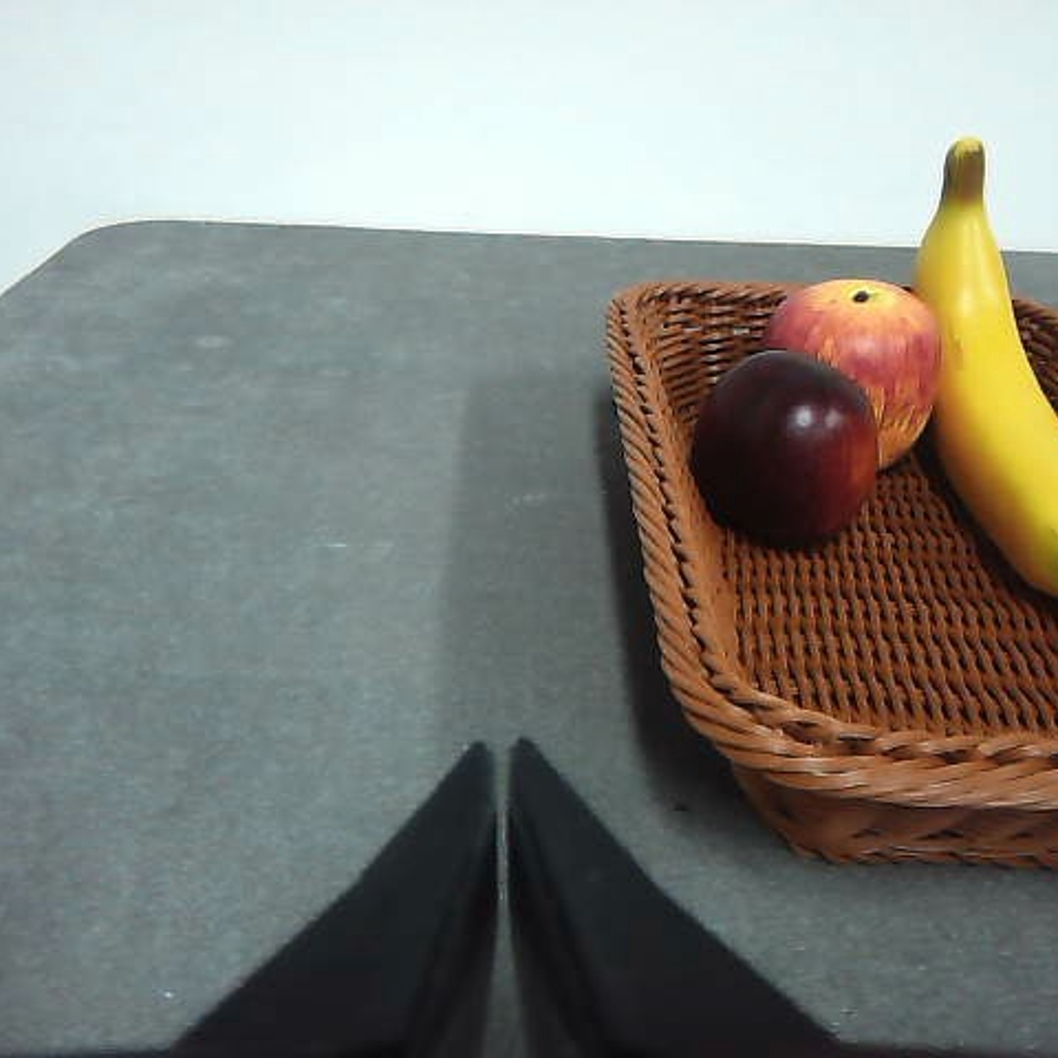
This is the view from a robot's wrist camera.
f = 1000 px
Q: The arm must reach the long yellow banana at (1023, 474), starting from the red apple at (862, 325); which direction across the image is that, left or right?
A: right
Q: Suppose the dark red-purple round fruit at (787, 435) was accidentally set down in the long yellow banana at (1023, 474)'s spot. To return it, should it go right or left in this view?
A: left
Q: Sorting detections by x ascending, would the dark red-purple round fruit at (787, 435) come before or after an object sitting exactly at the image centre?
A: after
